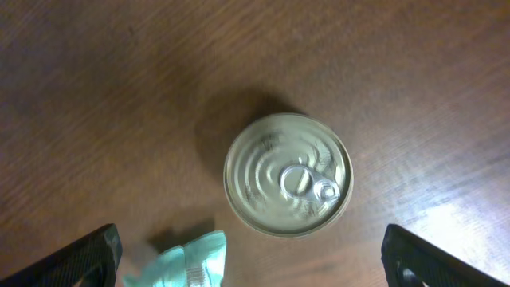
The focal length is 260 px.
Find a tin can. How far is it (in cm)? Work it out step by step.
Position in the image: (288, 172)
Endpoints: (224, 175), (352, 175)
Size in pixels = 352 - 224 = 128 px
True size ≈ 7.6 cm
Depth = focal length * true size / size in pixels = 260 * 7.6 / 128 = 15.4 cm
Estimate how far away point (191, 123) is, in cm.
18.5
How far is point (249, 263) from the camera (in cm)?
20.1
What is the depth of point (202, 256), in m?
0.179
